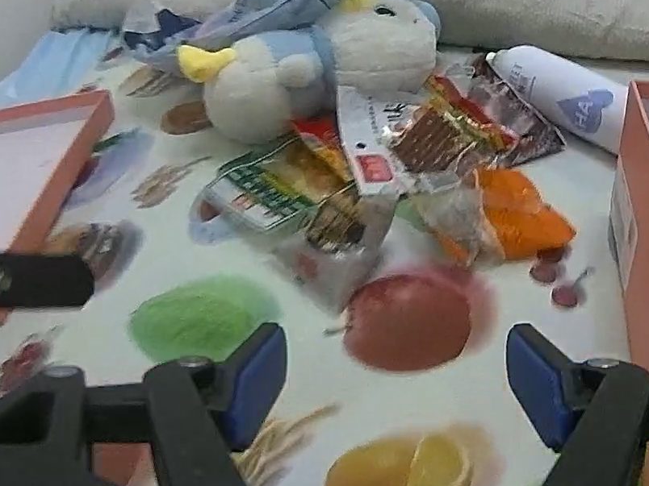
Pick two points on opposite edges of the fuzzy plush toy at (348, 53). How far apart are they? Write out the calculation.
Real span ≈ 23.5 cm
Opposite edges: (204, 99), (438, 26)
Span in the image = sqrt((438 - 204)^2 + (99 - 26)^2) = 245 px
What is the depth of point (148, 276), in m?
0.43
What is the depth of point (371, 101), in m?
0.53
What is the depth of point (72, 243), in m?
0.46
